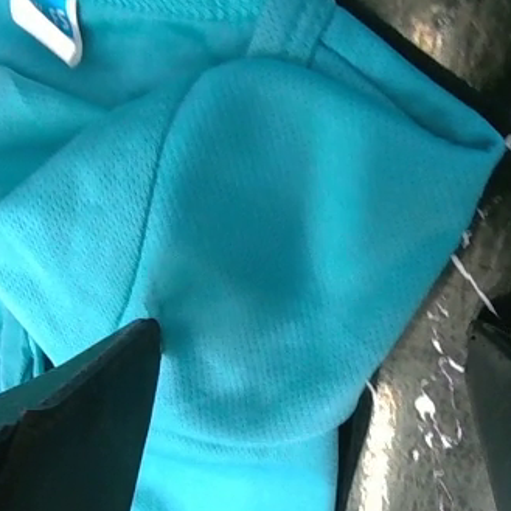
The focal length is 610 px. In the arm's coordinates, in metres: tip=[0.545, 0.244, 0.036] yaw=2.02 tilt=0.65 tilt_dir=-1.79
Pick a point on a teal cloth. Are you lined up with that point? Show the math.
Teal cloth: at (244, 177)
Where the gripper would land if it went straight down: (308, 334)
Gap right in the image: about -0.016 m
Gap up in the image: about 0.039 m
Image right, in the arm's axes = (cos(yaw), sin(yaw)) = (cos(2.02), sin(2.02)) = (-0.434, 0.901)
Image up, in the arm's axes = (-sin(yaw), cos(yaw)) = (-0.901, -0.434)
Move = gap right * image right + gap up * image up = -0.016 * (-0.434, 0.901) + 0.039 * (-0.901, -0.434) = (-0.028, -0.031) m
New position = tip + move = (0.545, 0.244) + (-0.028, -0.031) = (0.517, 0.213) m
Distance to move = sqrt((-0.028)^2 + (-0.031)^2) = 0.042 m
Lined up (within 0.02 m)? 0.042 >= 0.02, so no
